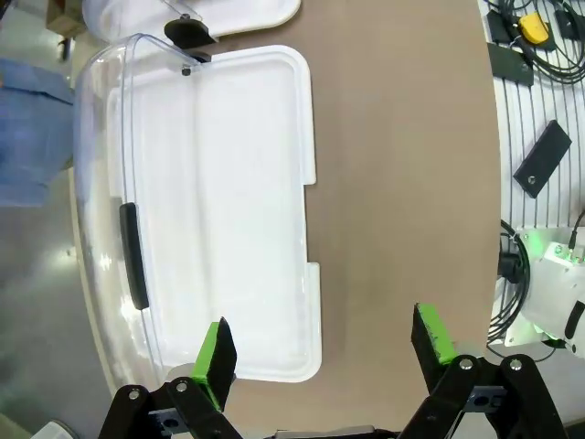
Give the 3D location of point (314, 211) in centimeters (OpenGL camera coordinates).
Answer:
(3.0, 1.5, -42.6)

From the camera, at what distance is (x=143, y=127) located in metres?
0.442

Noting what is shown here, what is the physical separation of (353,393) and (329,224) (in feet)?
0.873

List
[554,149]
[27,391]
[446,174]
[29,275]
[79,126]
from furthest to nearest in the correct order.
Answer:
1. [27,391]
2. [29,275]
3. [554,149]
4. [446,174]
5. [79,126]

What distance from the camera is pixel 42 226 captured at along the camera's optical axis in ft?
5.366

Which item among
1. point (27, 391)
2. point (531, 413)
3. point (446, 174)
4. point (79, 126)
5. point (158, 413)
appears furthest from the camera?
point (27, 391)

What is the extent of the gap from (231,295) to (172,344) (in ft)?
0.480

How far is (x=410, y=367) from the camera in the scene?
43.7 cm

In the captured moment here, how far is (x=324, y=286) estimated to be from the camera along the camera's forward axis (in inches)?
17.28

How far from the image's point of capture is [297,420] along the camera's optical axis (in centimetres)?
48.2

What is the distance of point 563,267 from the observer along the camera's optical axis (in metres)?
0.424

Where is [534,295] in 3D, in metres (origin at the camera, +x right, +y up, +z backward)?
(0.436, -0.130, -0.473)

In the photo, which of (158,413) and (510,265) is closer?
(158,413)

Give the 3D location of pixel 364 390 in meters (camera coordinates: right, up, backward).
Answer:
(0.111, -0.256, -0.455)

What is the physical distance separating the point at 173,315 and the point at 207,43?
0.406 metres

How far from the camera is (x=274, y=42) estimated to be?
0.398m

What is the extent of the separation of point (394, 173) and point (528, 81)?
36.4 centimetres

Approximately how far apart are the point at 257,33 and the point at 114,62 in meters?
0.221

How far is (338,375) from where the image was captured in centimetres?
45.7

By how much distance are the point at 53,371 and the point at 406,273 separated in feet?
8.677

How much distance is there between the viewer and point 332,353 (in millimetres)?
452

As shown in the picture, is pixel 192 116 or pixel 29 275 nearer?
pixel 192 116
